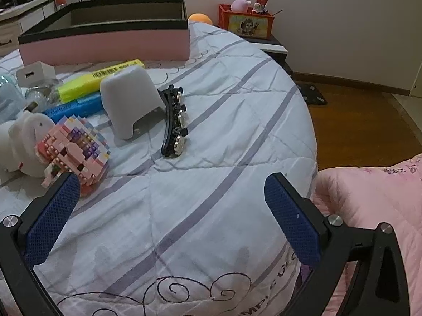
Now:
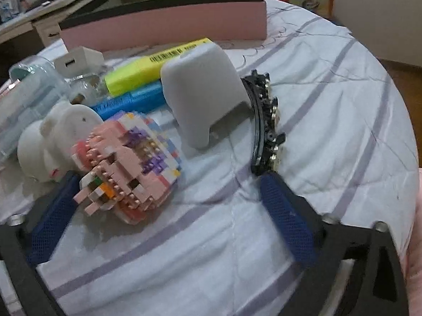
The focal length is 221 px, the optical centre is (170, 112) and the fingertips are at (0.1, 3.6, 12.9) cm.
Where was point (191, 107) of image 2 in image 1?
[120, 111]
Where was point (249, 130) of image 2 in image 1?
[163, 127]
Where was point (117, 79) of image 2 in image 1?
[66, 90]
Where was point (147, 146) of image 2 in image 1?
[85, 140]
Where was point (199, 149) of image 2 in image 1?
[125, 140]
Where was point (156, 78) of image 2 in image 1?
[97, 89]
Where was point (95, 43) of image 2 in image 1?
[47, 58]
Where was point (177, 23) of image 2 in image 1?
[116, 45]
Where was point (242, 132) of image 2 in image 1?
[158, 128]
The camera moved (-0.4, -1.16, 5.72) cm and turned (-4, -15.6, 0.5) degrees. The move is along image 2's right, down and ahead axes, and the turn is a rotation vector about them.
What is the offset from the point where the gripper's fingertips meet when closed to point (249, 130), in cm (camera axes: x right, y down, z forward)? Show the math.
In image 1: (163, 127)
Lens distortion: too large to triangulate
Depth by eye ≈ 13.6 cm
Right of the camera ≈ 5.1 cm
Down from the camera ≈ 1.2 cm
From the fingertips = (right, down, depth) − fingertips = (5.1, 1.2, 13.6) − (0.1, 3.6, 12.9) = (5.0, -2.4, 0.7) cm
Would the fingertips close on that exact spot? no
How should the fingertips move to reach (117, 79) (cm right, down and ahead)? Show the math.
In image 1: (66, 90)
Lens distortion: too large to triangulate
Depth by eye ≈ 17.7 cm
Right of the camera ≈ -4.4 cm
Down from the camera ≈ -2.7 cm
From the fingertips = (right, down, depth) − fingertips = (-4.4, -2.7, 17.7) − (0.1, 3.6, 12.9) = (-4.5, -6.3, 4.8) cm
Would the fingertips close on that exact spot? no
